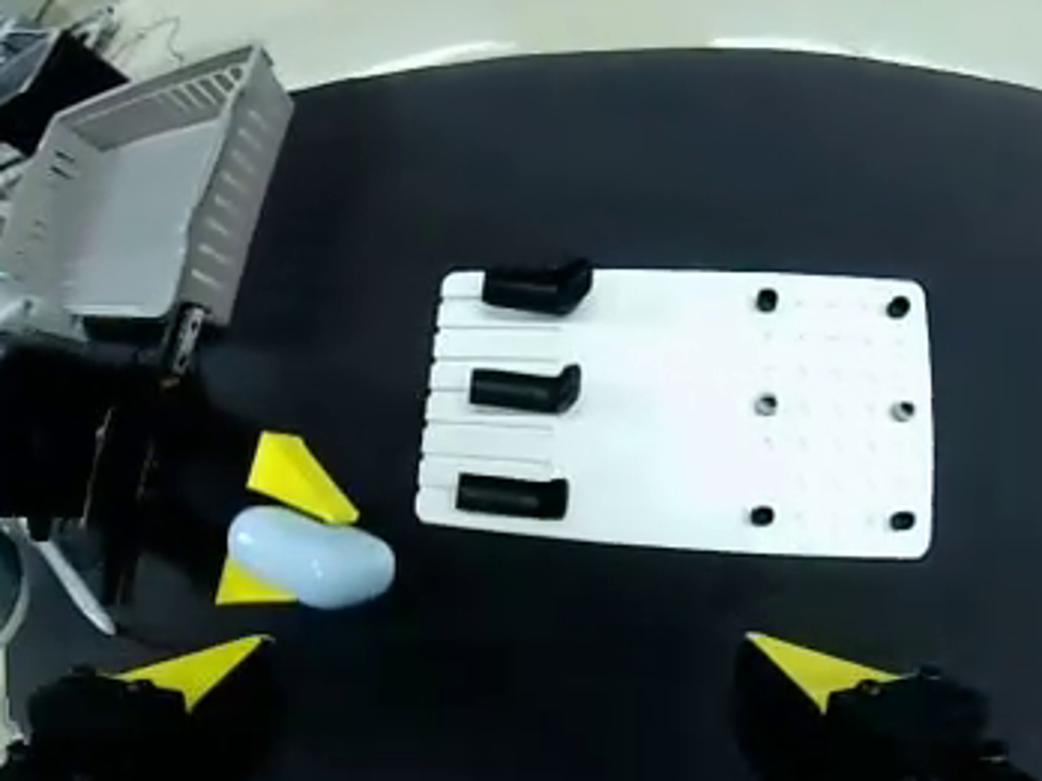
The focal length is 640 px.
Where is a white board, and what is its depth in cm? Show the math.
Location: (726, 414)
Edges: (673, 546), (686, 274)
Size in the image = sqrt((686 - 673)**2 + (546 - 274)**2) = 272 px
Actual size ~ 15.5 cm
Distance from the camera = focal length * actual size / size in the image = 640 * 15.5 / 272 = 36.5 cm
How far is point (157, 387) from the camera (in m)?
0.223
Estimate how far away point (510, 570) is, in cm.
35.6
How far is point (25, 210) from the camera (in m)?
0.487
